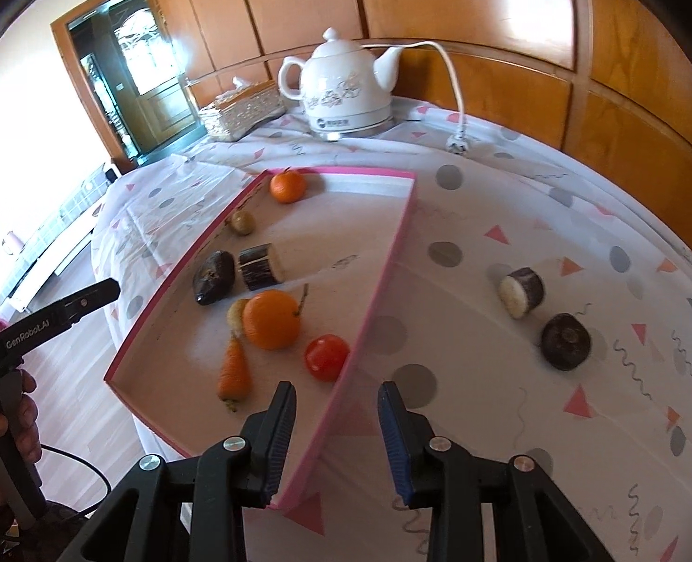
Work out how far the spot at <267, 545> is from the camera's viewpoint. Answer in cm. 11.2cm
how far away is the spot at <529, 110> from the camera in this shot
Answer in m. 0.311m
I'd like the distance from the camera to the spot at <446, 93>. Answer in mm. 396mm
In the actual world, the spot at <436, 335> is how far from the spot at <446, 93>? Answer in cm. 43.0cm
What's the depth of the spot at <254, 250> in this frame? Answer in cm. 21.9cm
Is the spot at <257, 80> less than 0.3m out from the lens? No
